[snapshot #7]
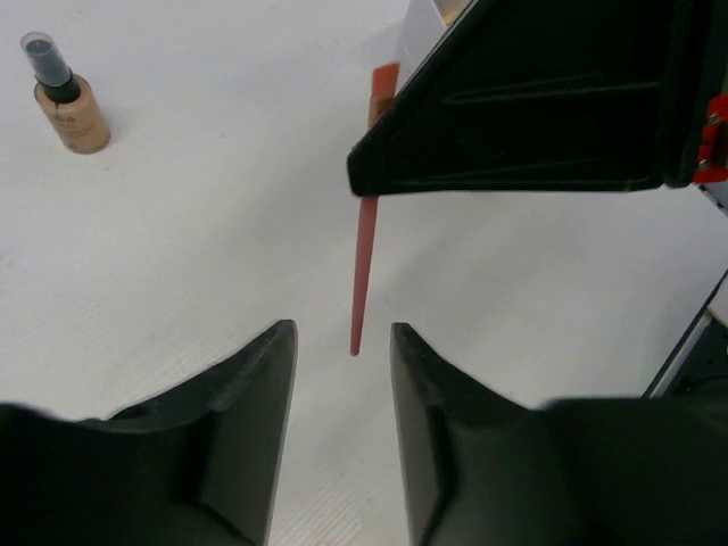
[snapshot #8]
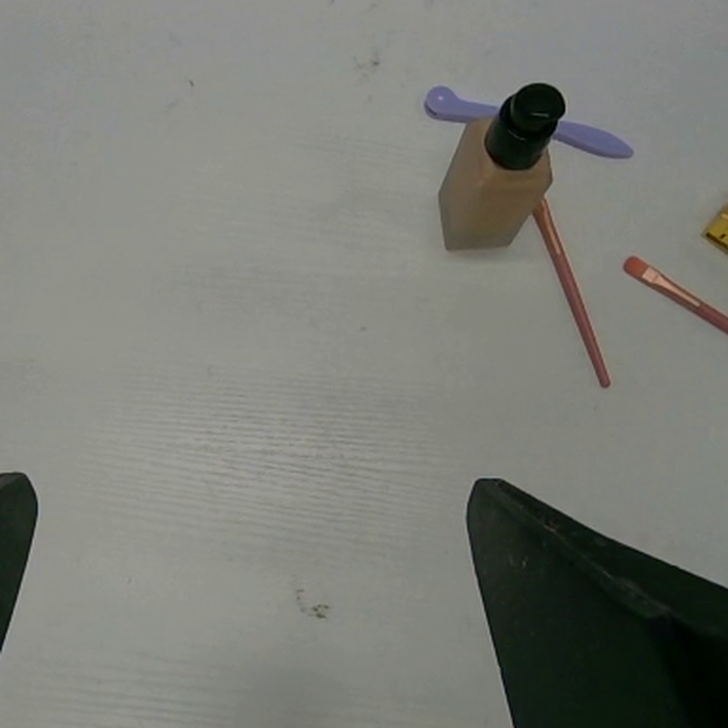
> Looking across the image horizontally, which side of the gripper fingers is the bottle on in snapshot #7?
Left.
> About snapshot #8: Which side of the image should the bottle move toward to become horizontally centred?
Left.
